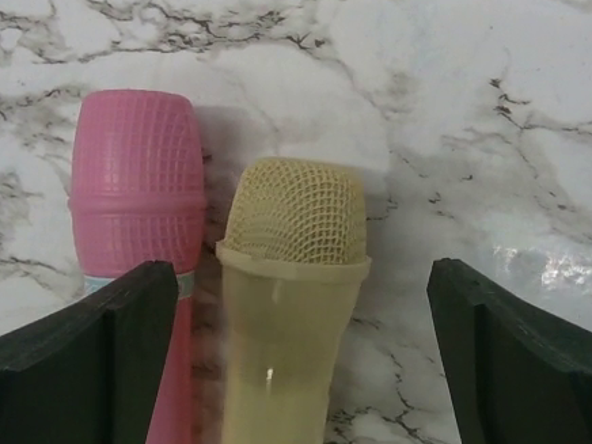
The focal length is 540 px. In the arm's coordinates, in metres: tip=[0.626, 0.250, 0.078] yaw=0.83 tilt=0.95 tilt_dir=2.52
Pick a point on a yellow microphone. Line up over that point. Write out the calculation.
Yellow microphone: at (291, 250)
Where the gripper would land: (305, 272)
Error right in the picture ≈ -0.005 m
Error up in the picture ≈ 0.007 m
Picture right, in the arm's axes = (cos(yaw), sin(yaw)) = (cos(0.83), sin(0.83)) = (0.675, 0.738)
Picture up, in the arm's axes = (-sin(yaw), cos(yaw)) = (-0.738, 0.675)
Move = error right · picture right + error up · picture up = -0.005 · (0.675, 0.738) + 0.007 · (-0.738, 0.675) = (-0.009, 0.001) m
Target = tip + move = (0.626, 0.250) + (-0.009, 0.001) = (0.617, 0.251) m
Distance to move = √((-0.009)² + 0.001²) = 0.009 m
Lined up before moving (within 0.02 m)? 0.009 < 0.02, so yes
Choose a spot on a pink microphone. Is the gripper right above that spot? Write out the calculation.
Pink microphone: at (137, 200)
Where the gripper would land: (305, 272)
Error right in the picture ≈ -0.054 m
Error up in the picture ≈ 0.022 m
Picture right, in the arm's axes = (cos(yaw), sin(yaw)) = (cos(0.83), sin(0.83)) = (0.675, 0.738)
Picture up, in the arm's axes = (-sin(yaw), cos(yaw)) = (-0.738, 0.675)
Move = error right · picture right + error up · picture up = -0.054 · (0.675, 0.738) + 0.022 · (-0.738, 0.675) = (-0.053, -0.025) m
Target = tip + move = (0.626, 0.250) + (-0.053, -0.025) = (0.573, 0.225) m
Distance to move = √((-0.053)² + (-0.025)²) = 0.059 m
Lined up (within 0.02 m)? 0.059 ≥ 0.02, so no
